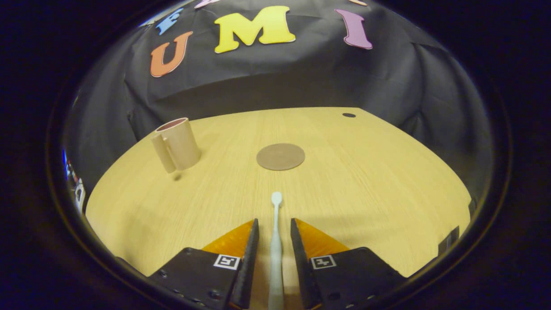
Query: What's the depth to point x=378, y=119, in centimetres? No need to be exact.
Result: 48
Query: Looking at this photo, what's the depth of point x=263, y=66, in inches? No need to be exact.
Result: 20
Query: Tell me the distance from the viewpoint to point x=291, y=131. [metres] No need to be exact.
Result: 0.40
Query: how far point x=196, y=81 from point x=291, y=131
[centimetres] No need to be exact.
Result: 53
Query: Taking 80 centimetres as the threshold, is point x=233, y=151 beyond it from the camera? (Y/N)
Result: N
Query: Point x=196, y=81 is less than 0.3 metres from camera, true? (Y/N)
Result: N
